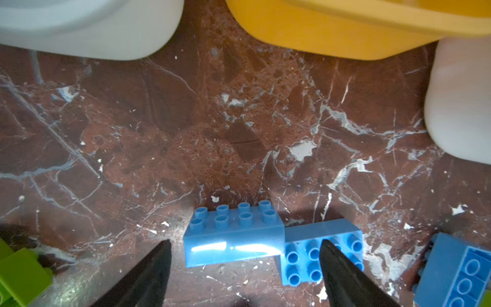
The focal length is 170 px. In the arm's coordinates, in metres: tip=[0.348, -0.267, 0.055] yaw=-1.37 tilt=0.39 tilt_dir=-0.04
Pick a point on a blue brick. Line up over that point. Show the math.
Blue brick: at (299, 265)
Going straight down, the gripper lands at: (240, 236)
Error right in the picture ≈ 0.045 m
Error up in the picture ≈ -0.031 m
Picture right, in the arm's axes = (cos(yaw), sin(yaw)) = (cos(-1.37), sin(-1.37)) = (0.199, -0.980)
Picture up, in the arm's axes = (-sin(yaw), cos(yaw)) = (0.980, 0.199)
Move = error right × picture right + error up × picture up = 0.045 × (0.199, -0.980) + (-0.031) × (0.980, 0.199) = (-0.021, -0.050) m
Goal = tip + move = (0.348, -0.267) + (-0.021, -0.050) = (0.327, -0.317) m
Length of the move = √((-0.021)² + (-0.050)²) = 0.054 m
Already lined up (within 0.02 m)? 0.054 ≥ 0.02, so no
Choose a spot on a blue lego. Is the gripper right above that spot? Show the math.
Blue lego: at (227, 234)
Going straight down, the gripper lands at: (240, 236)
Error right in the picture ≈ -0.008 m
Error up in the picture ≈ 0.002 m
Picture right, in the arm's axes = (cos(yaw), sin(yaw)) = (cos(-1.37), sin(-1.37)) = (0.199, -0.980)
Picture up, in the arm's axes = (-sin(yaw), cos(yaw)) = (0.980, 0.199)
Move = error right × picture right + error up × picture up = -0.008 × (0.199, -0.980) + 0.002 × (0.980, 0.199) = (0.000, 0.008) m
Goal = tip + move = (0.348, -0.267) + (0.000, 0.008) = (0.348, -0.259) m
Length of the move = √(0.000² + 0.008²) = 0.008 m
Lined up (within 0.02 m)? 0.008 < 0.02, so yes
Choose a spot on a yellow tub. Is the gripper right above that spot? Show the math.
Yellow tub: at (355, 33)
Going straight down, the gripper lands at: (240, 236)
Error right in the picture ≈ 0.055 m
Error up in the picture ≈ 0.105 m
Picture right, in the arm's axes = (cos(yaw), sin(yaw)) = (cos(-1.37), sin(-1.37)) = (0.199, -0.980)
Picture up, in the arm's axes = (-sin(yaw), cos(yaw)) = (0.980, 0.199)
Move = error right × picture right + error up × picture up = 0.055 × (0.199, -0.980) + 0.105 × (0.980, 0.199) = (0.114, -0.033) m
Goal = tip + move = (0.348, -0.267) + (0.114, -0.033) = (0.462, -0.300) m
Length of the move = √(0.114² + (-0.033)²) = 0.119 m
Lined up (within 0.02 m)? 0.119 ≥ 0.02, so no
